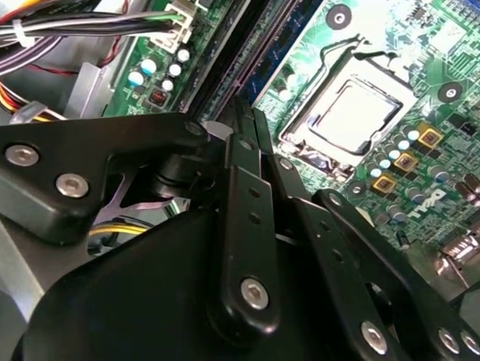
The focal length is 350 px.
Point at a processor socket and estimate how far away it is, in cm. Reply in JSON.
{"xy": [357, 104], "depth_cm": 18.6}
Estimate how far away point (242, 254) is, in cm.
7.2
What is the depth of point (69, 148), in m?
0.081
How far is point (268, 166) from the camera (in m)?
0.127
